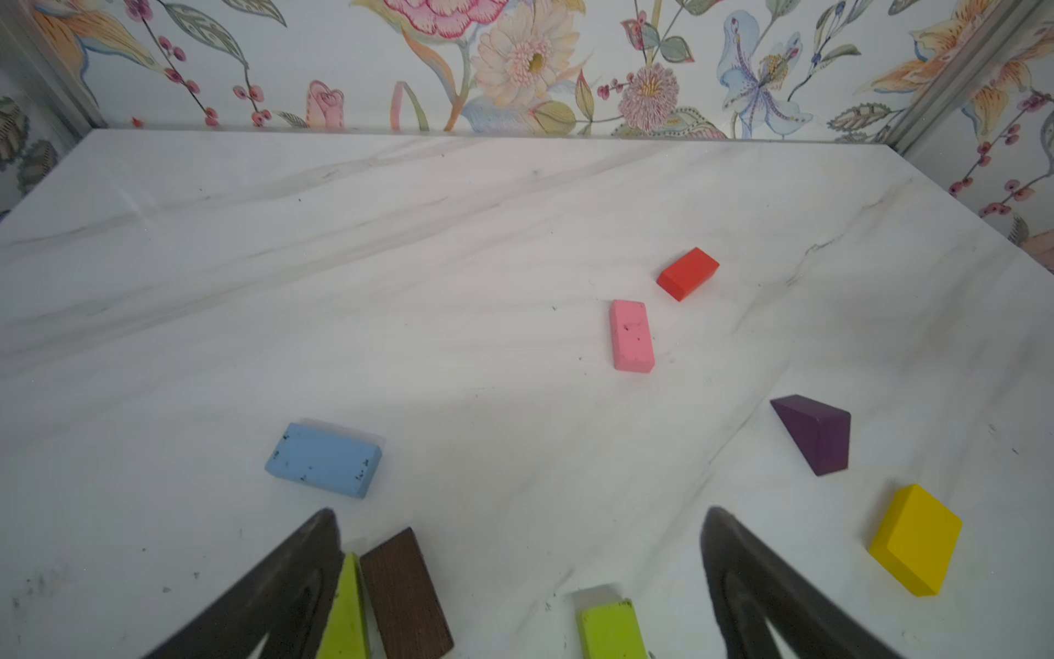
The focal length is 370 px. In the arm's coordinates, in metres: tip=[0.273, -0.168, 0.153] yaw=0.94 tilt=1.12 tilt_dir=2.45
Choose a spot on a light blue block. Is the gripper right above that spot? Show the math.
Light blue block: pixel (320, 458)
Spot straight below the gripper: (489, 583)
Gap right in the image ≈ -0.108 m
Gap up in the image ≈ 0.060 m
Image right, in the arm's axes = (cos(yaw), sin(yaw)) = (cos(0.94), sin(0.94)) = (0.590, 0.808)
Image up, in the arm's axes = (-sin(yaw), cos(yaw)) = (-0.808, 0.590)
Move = gap right × image right + gap up × image up = -0.108 × (0.590, 0.808) + 0.060 × (-0.808, 0.590) = (-0.112, -0.052) m
Target = tip + move = (0.273, -0.168) + (-0.112, -0.052) = (0.161, -0.220) m
Length of the move = √((-0.112)² + (-0.052)²) = 0.123 m
Lined up (within 0.02 m)? 0.123 ≥ 0.02, so no
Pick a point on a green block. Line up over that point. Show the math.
Green block: pixel (609, 630)
Spot straight below the gripper: (489, 583)
Gap right in the image ≈ 0.063 m
Gap up in the image ≈ -0.021 m
Image right, in the arm's axes = (cos(yaw), sin(yaw)) = (cos(0.94), sin(0.94)) = (0.590, 0.808)
Image up, in the arm's axes = (-sin(yaw), cos(yaw)) = (-0.808, 0.590)
Move = gap right × image right + gap up × image up = 0.063 × (0.590, 0.808) + (-0.021) × (-0.808, 0.590) = (0.054, 0.039) m
Target = tip + move = (0.273, -0.168) + (0.054, 0.039) = (0.327, -0.129) m
Length of the move = √(0.054² + 0.039²) = 0.067 m
Lined up before moving (within 0.02 m)? 0.067 ≥ 0.02, so no
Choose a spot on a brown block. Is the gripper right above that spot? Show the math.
Brown block: pixel (411, 623)
Spot straight below the gripper: (489, 583)
Gap right in the image ≈ -0.040 m
Gap up in the image ≈ -0.017 m
Image right, in the arm's axes = (cos(yaw), sin(yaw)) = (cos(0.94), sin(0.94)) = (0.590, 0.808)
Image up, in the arm's axes = (-sin(yaw), cos(yaw)) = (-0.808, 0.590)
Move = gap right × image right + gap up × image up = -0.040 × (0.590, 0.808) + (-0.017) × (-0.808, 0.590) = (-0.010, -0.042) m
Target = tip + move = (0.273, -0.168) + (-0.010, -0.042) = (0.263, -0.210) m
Length of the move = √((-0.010)² + (-0.042)²) = 0.043 m
Lined up (within 0.02 m)? 0.043 ≥ 0.02, so no
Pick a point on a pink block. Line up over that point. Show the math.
Pink block: pixel (631, 335)
Spot straight below the gripper: (489, 583)
Gap right in the image ≈ 0.111 m
Gap up in the image ≈ 0.160 m
Image right, in the arm's axes = (cos(yaw), sin(yaw)) = (cos(0.94), sin(0.94)) = (0.590, 0.808)
Image up, in the arm's axes = (-sin(yaw), cos(yaw)) = (-0.808, 0.590)
Move = gap right × image right + gap up × image up = 0.111 × (0.590, 0.808) + 0.160 × (-0.808, 0.590) = (-0.064, 0.184) m
Target = tip + move = (0.273, -0.168) + (-0.064, 0.184) = (0.209, 0.016) m
Length of the move = √((-0.064)² + 0.184²) = 0.195 m
Lined up before moving (within 0.02 m)? 0.195 ≥ 0.02, so no
